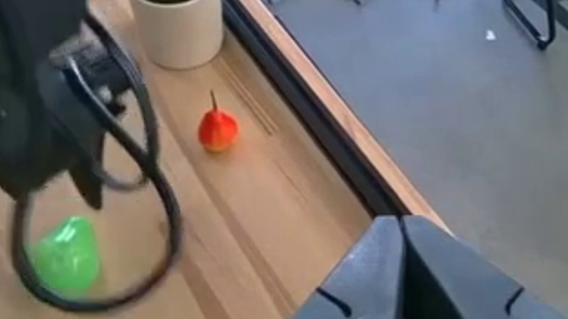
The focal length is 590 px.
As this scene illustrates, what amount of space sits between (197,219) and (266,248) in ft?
0.188

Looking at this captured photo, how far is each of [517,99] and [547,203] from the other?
349 millimetres

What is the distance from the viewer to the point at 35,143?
28.2cm

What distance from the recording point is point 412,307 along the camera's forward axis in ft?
0.286

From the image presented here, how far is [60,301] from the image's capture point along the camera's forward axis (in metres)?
0.410

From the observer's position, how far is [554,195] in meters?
1.466

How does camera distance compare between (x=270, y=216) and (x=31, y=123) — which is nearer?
(x=31, y=123)

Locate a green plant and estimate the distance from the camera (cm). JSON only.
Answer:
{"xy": [175, 8], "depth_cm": 47.9}

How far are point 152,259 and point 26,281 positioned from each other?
0.080 metres

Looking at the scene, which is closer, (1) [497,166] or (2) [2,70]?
(2) [2,70]

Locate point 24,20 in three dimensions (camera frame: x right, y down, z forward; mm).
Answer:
(-101, -55, 242)

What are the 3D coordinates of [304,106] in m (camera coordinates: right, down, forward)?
(0.019, -0.045, 0.499)

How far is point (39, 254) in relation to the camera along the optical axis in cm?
42.0

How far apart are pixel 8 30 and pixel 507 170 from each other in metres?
1.456

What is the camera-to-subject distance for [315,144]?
48.8cm

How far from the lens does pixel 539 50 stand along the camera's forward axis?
177.0cm

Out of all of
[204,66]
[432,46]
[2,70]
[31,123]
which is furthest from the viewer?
[432,46]

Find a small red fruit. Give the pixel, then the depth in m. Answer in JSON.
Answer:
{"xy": [219, 130], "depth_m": 0.470}

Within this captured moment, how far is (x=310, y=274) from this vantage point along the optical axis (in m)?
0.423
